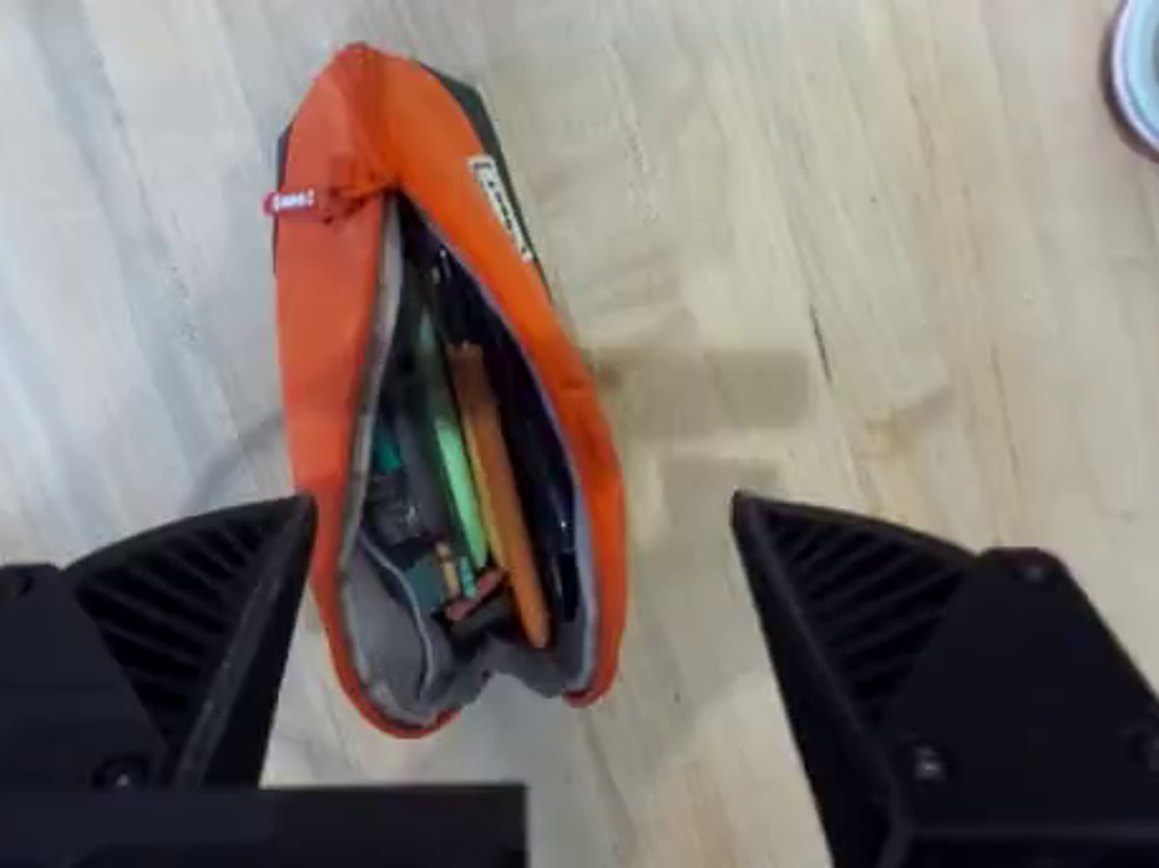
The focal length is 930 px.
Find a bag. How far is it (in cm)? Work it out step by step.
Position in the image: (454, 456)
Edges: (388, 56), (489, 677)
Size in pixels = √((489 - 388)² + (677 - 56)²) = 629 px
True size ≈ 21.2 cm
Distance from the camera = focal length · true size / size in pixels = 930 · 21.2 / 629 = 31.3 cm
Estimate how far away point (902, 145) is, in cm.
35.5
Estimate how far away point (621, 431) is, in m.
0.364
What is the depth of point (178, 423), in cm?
35.7
